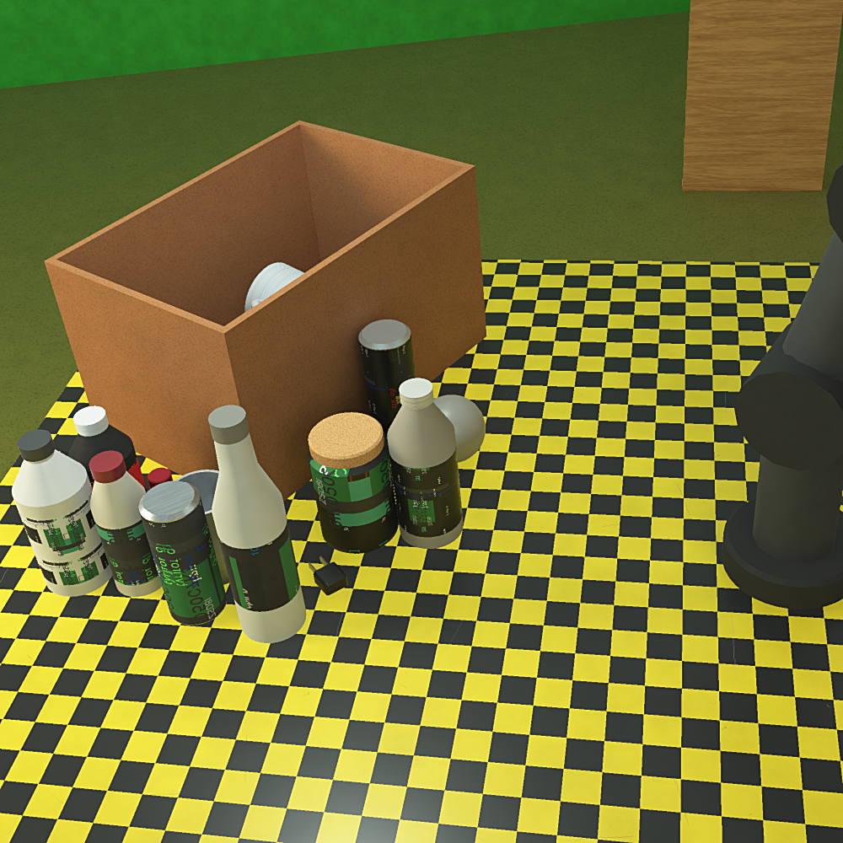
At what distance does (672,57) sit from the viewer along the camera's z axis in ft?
12.276

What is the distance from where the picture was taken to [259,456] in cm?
119.2

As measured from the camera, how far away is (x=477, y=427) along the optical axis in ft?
4.054

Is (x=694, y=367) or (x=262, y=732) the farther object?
(x=694, y=367)

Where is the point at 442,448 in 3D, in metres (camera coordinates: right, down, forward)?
(0.019, 0.024, 1.106)

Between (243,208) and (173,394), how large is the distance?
1.003 feet

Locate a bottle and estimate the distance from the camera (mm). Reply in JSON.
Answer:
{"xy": [122, 525], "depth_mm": 1101}

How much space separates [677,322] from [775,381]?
19.68 inches

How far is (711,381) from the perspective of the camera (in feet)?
4.409

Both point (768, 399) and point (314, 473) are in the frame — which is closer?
point (768, 399)

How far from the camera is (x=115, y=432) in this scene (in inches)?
46.01

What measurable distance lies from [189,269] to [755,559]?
0.701 m

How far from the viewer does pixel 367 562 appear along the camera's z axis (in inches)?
45.82

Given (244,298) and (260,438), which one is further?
(244,298)

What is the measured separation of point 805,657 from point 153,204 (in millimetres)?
800

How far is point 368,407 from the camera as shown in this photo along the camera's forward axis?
1283 millimetres

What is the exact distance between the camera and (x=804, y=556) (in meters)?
1.060

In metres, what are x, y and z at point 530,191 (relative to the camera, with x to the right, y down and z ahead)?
(0.278, -0.584, 3.121)

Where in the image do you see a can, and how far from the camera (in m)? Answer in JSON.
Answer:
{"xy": [386, 367], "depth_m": 1.229}
